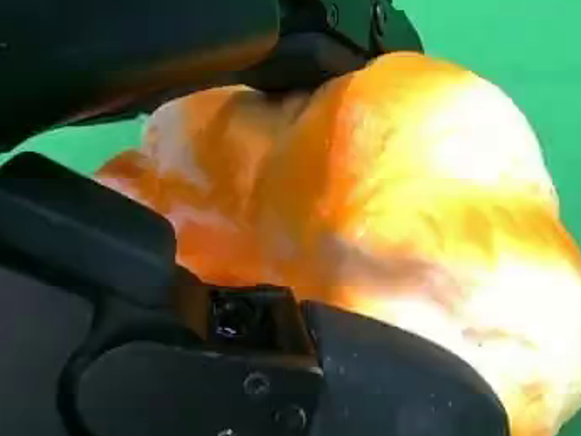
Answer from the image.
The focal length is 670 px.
Please determine how far apart the surface at (442, 221) and the bread at (460, 258) are. (Unit: centimetres) Answer: 0.6 centimetres.
Please determine how far apart the surface at (337, 4) and the surface at (393, 408) are. (Unit: centimetres) Answer: 7.1 centimetres.
How far from the camera would you say the bread at (460, 258) is? (Unit: centimetres) Answer: 9.9 centimetres.
